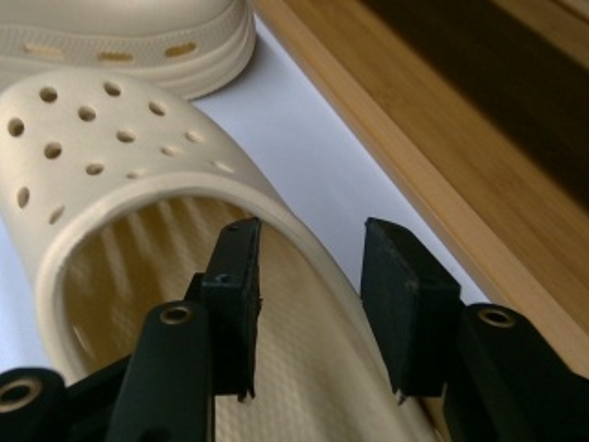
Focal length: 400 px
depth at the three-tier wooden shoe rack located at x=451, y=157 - 22.6 cm
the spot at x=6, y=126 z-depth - 14.0 cm
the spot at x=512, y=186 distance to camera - 21.7 cm
